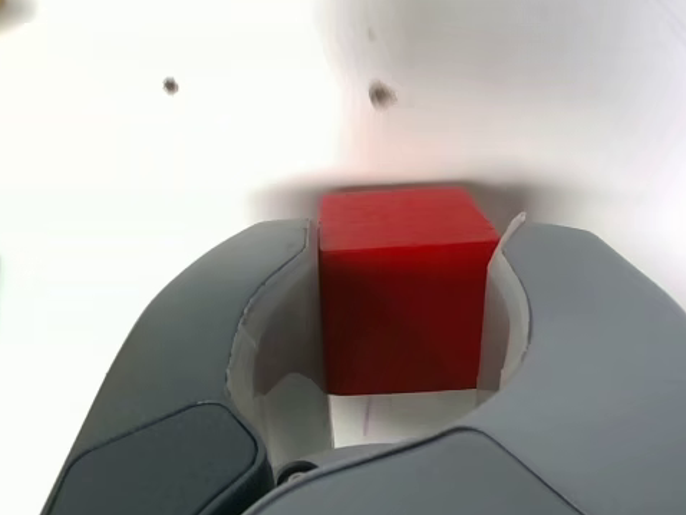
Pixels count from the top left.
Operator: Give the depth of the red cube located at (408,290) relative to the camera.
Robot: Approx. 11.5cm.
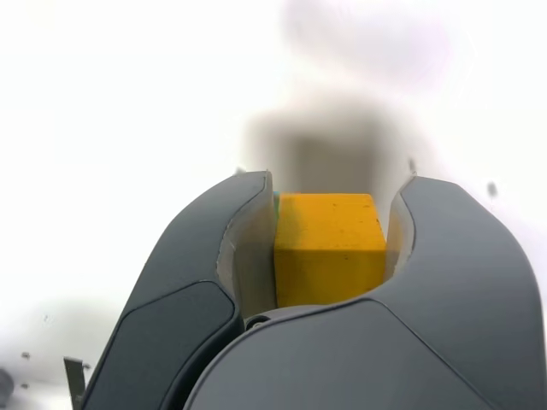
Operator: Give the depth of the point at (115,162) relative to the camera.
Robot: Approx. 22.4cm.
